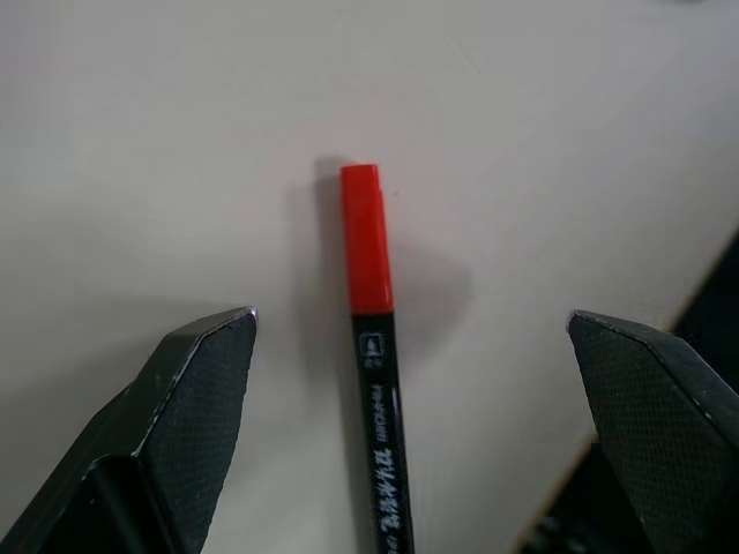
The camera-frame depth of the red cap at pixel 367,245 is 10.8 cm.
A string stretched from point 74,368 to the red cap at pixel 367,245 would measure 6.8 cm.
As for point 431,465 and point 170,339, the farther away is point 431,465.
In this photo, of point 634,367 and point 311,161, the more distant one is point 311,161.
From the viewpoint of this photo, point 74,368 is 9.2 cm away.
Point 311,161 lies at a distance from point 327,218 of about 1.4 cm.
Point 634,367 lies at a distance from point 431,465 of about 6.5 cm.
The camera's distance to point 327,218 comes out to 11.0 cm.
